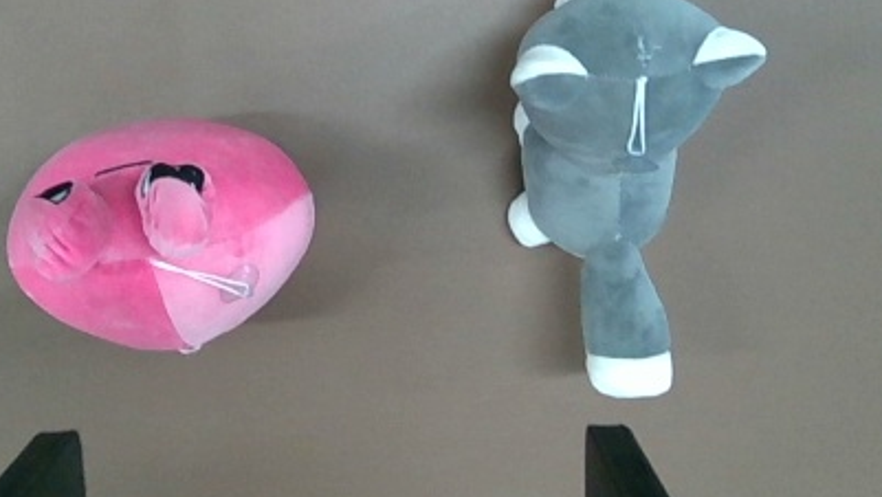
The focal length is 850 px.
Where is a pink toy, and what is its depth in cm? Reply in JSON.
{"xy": [155, 234], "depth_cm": 43.5}
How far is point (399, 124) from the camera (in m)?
0.622
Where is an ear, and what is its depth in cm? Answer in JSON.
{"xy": [731, 53], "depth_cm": 45.9}
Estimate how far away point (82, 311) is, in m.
0.499
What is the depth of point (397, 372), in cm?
63.8
